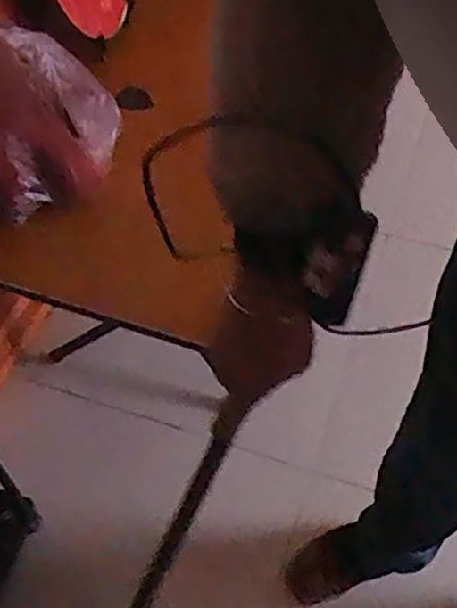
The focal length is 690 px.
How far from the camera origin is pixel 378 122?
1.352 ft

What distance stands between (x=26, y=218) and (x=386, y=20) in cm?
63.5

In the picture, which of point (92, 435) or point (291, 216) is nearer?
point (291, 216)

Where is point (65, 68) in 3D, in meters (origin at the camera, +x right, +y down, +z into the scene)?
(-0.191, -0.277, 0.815)

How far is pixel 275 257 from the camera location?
0.436 m

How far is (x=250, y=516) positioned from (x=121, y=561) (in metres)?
0.238

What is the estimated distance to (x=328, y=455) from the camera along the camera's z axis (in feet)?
4.047

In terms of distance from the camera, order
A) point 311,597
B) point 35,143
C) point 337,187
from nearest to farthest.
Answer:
point 337,187 < point 35,143 < point 311,597

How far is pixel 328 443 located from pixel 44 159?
27.46 inches

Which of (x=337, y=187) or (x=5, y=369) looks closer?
(x=337, y=187)

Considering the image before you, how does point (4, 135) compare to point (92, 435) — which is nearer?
point (4, 135)

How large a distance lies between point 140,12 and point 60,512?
0.891 metres

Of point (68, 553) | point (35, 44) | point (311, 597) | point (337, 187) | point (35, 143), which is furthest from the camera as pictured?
point (68, 553)

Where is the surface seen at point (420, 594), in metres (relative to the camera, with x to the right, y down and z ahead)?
(0.297, 0.448, 1.047)

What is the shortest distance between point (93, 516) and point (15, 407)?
235 mm

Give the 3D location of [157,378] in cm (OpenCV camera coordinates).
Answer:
(-13.3, 14.1, 129.9)

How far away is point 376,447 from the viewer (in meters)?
1.247

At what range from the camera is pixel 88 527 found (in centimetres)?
118.8

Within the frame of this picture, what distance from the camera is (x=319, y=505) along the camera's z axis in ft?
4.011

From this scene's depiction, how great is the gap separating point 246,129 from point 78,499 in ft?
3.094

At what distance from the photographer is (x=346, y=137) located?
403mm

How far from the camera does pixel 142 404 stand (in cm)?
125.6

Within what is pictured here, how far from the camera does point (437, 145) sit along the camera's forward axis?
0.816m
